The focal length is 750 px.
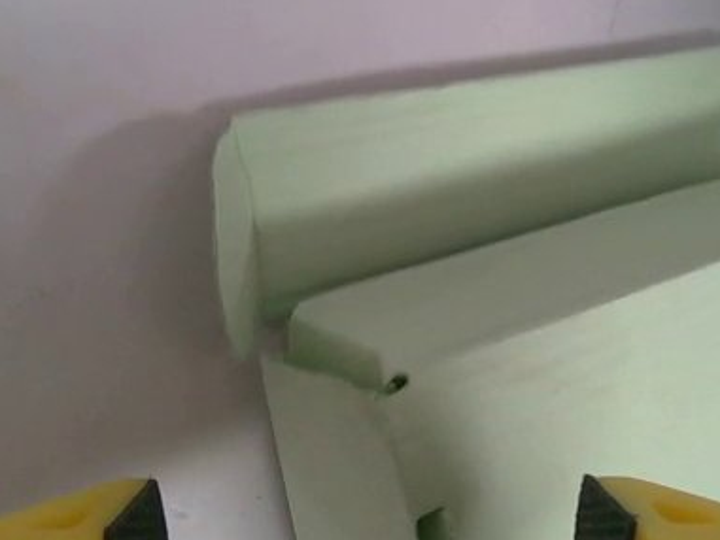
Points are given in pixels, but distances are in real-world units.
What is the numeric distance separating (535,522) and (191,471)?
61mm

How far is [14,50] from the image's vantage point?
4.82 inches

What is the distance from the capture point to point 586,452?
0.386 ft

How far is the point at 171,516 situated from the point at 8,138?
71 mm

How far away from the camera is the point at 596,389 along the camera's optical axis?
0.388ft

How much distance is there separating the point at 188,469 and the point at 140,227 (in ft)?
0.14

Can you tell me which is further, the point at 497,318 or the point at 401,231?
the point at 401,231

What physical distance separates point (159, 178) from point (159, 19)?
29mm

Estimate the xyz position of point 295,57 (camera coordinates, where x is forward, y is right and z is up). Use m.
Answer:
(0.146, -0.013, 0.042)

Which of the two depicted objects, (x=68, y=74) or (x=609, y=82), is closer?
(x=68, y=74)

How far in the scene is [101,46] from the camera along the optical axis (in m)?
0.13

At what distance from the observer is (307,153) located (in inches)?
5.76

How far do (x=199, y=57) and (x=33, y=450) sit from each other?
0.07 m

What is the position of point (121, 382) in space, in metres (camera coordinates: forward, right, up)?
(0.129, -0.041, -0.019)

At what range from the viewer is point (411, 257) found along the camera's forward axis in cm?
15.7

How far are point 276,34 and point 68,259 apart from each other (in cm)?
5.8

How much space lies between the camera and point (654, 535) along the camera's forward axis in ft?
0.24

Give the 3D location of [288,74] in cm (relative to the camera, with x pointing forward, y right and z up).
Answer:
(14.5, -1.4, 3.9)

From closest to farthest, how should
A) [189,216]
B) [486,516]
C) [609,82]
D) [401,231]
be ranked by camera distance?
[486,516], [189,216], [401,231], [609,82]

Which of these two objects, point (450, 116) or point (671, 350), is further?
point (450, 116)

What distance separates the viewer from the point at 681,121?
0.20 metres

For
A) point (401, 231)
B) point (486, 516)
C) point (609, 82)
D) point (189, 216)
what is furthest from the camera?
point (609, 82)

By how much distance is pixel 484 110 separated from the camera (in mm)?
167
